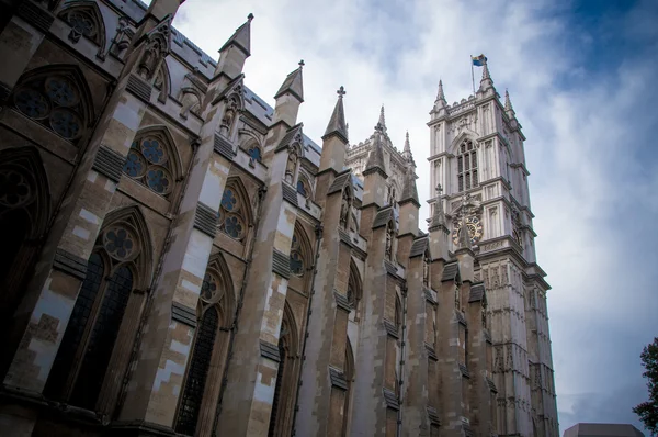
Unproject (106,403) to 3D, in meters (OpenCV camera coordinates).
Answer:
(-5.46, 4.54, 12.88)

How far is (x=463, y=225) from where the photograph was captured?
105 feet

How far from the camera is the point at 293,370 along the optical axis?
18.1m

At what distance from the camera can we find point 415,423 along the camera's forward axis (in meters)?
21.4

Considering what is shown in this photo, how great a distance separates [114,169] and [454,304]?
1821cm

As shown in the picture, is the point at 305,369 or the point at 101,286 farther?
the point at 305,369

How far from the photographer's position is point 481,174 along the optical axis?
38000mm

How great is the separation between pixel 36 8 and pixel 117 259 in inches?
257

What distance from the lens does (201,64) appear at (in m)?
24.8

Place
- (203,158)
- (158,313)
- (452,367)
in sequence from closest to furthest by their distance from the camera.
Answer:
(158,313), (203,158), (452,367)

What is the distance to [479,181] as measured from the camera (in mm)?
37688

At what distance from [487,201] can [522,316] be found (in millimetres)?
8166

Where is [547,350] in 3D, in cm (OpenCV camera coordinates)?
(1442, 871, 3456)

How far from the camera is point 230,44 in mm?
19578

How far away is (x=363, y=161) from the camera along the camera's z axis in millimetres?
44594

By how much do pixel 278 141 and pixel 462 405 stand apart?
14.1 metres

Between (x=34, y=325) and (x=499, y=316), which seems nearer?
(x=34, y=325)

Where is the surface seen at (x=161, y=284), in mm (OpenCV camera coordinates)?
(-4542, 1802, 14242)

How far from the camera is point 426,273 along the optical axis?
26.9m

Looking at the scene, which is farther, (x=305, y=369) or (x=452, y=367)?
(x=452, y=367)

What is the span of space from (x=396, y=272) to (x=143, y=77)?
1373 centimetres

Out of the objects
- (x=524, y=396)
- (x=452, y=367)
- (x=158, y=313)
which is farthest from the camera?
(x=524, y=396)

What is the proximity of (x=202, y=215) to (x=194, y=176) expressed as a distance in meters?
1.80
